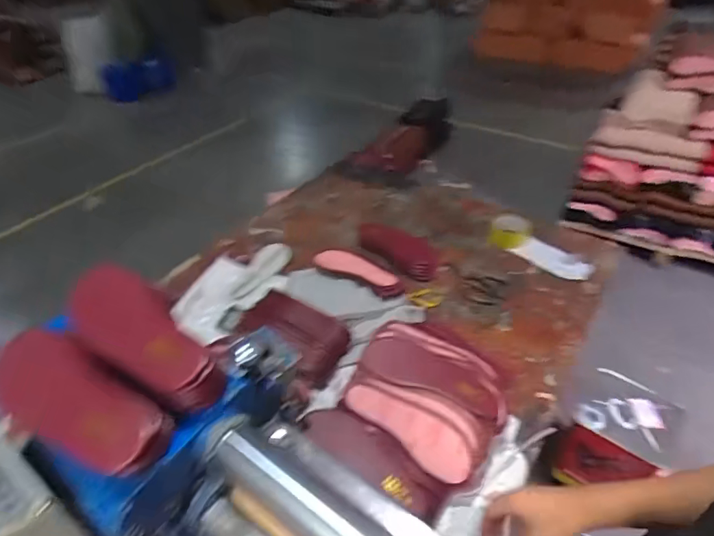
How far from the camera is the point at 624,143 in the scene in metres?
2.196

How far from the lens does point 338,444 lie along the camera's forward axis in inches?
28.86

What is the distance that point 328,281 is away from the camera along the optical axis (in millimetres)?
1105

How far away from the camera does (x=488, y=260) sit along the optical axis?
1.182 metres

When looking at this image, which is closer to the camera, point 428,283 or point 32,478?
point 32,478

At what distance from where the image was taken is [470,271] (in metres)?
1.157

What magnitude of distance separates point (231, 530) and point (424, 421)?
0.334 meters

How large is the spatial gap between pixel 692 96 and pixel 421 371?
2.065 metres

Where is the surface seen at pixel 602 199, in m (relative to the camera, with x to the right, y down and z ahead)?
(1.257, -0.349, 2.387)

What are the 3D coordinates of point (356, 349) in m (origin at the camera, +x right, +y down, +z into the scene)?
(-0.001, 0.163, 0.927)

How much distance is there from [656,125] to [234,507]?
2341 mm

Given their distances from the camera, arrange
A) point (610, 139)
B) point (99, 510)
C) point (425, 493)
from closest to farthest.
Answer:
point (99, 510) → point (425, 493) → point (610, 139)

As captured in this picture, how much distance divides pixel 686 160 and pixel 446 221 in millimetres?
1464

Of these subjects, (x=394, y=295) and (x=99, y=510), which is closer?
(x=99, y=510)

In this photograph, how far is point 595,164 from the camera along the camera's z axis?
2.327 metres

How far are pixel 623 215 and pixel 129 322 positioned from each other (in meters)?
2.448

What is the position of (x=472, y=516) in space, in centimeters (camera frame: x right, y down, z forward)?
(17.0, 36.6, 68.6)

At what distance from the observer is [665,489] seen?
47.6cm

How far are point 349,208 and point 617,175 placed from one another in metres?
1.565

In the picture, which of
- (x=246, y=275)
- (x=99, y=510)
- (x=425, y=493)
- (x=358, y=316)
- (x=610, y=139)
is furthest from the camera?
(x=610, y=139)

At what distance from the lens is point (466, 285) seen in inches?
43.65

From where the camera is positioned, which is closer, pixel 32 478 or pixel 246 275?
pixel 32 478

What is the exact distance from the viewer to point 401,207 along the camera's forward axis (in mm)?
1432
